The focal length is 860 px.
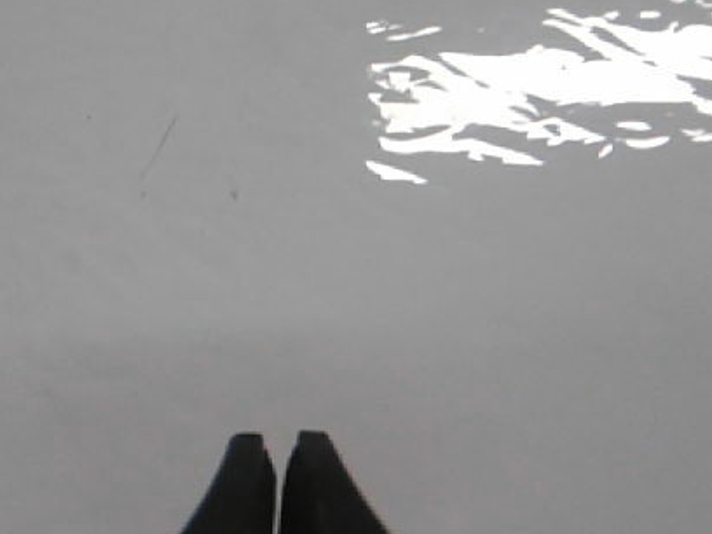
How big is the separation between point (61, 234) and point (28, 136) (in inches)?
1.02

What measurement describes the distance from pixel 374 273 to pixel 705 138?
0.074m

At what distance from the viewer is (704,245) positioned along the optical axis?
0.595 feet

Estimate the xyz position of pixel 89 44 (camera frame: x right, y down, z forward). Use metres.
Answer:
(-0.063, -0.053, 0.200)

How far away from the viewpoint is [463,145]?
0.190 metres

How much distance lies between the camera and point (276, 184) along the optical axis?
18.9 centimetres

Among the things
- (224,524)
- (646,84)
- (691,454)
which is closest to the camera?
(224,524)

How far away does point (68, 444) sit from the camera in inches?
6.93

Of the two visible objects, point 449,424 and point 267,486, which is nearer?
point 267,486

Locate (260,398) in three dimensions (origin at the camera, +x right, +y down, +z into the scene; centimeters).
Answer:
(-2.0, 2.7, 17.7)

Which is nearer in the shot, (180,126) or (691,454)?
(691,454)

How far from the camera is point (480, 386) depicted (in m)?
0.176

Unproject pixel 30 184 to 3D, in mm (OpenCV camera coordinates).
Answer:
(-74, -19, 191)

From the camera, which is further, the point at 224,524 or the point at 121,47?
the point at 121,47

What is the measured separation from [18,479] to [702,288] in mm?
144

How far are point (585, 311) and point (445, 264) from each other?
0.029 metres

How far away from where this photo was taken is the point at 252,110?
194mm

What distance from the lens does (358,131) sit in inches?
7.54

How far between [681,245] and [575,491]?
54 millimetres

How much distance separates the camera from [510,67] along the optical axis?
7.63 inches

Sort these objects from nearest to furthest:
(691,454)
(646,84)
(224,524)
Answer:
(224,524) → (691,454) → (646,84)

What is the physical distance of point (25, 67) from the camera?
199 mm

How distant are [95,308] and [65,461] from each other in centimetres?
3.3
